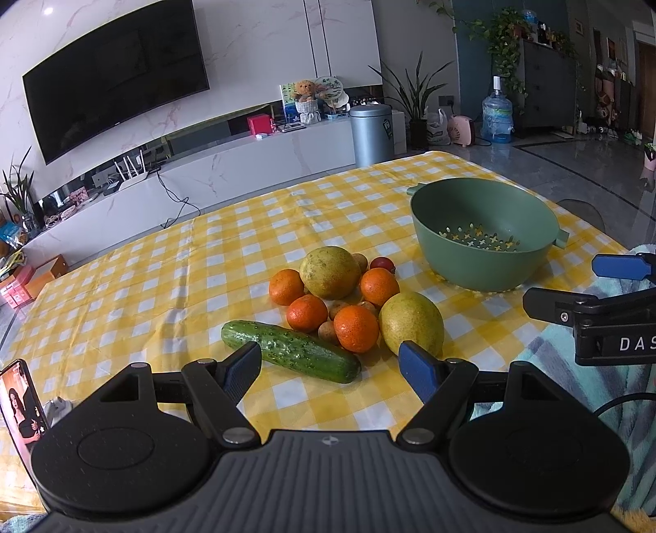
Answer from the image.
range to the point at column 312, row 258 ... 1.1 ft
distance camera to the point at column 185, row 46 ... 4.1 ft
depth at the point at column 512, row 199 ... 1.3 ft
